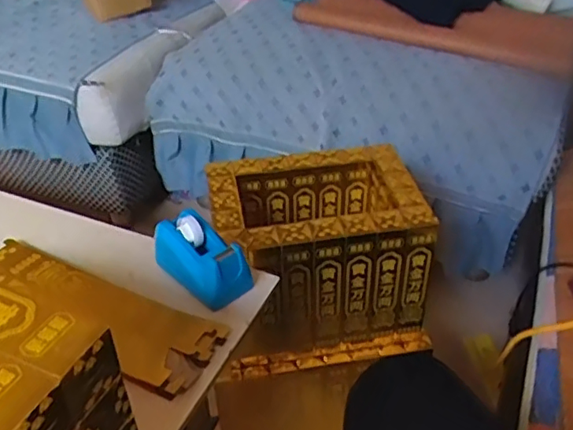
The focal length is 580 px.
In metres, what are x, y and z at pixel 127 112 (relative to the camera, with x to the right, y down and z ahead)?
(-0.357, -0.231, 1.306)

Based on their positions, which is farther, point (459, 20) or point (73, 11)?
point (73, 11)

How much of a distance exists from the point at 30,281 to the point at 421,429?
1.468 feet

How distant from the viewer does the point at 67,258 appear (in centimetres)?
66.9

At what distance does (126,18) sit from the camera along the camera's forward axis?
1431mm

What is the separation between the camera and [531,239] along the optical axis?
3.958 feet

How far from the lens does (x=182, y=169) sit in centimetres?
143.9

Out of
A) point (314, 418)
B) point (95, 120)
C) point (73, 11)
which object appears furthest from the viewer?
point (73, 11)

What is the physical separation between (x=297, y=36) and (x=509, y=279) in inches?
28.20

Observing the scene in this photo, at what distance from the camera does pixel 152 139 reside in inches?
54.96

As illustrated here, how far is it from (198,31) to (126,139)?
332 mm

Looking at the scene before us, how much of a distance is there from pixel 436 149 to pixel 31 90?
0.886 metres

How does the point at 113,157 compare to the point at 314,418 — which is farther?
the point at 113,157

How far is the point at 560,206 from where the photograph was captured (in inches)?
41.63

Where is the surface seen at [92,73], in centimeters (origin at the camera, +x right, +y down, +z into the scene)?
(-42.7, -31.1, 127.7)

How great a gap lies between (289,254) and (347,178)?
8.73 inches

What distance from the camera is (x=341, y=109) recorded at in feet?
3.876

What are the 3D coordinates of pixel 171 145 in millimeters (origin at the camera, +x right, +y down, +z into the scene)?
(-275, -168, 1396)

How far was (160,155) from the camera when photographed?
1.424m

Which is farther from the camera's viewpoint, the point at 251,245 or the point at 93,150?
the point at 93,150

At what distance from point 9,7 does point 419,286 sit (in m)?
1.300

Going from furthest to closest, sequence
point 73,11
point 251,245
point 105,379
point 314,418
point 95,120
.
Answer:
point 73,11 → point 95,120 → point 314,418 → point 251,245 → point 105,379

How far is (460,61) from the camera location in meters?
1.130
